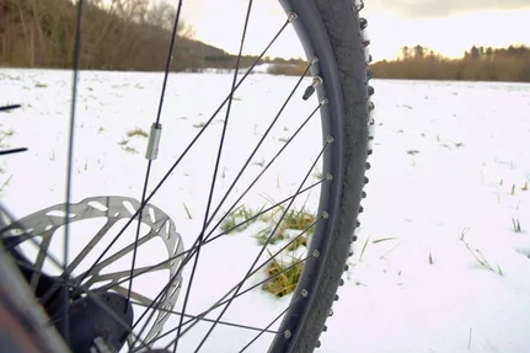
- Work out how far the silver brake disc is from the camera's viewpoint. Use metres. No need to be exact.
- around 0.32 m
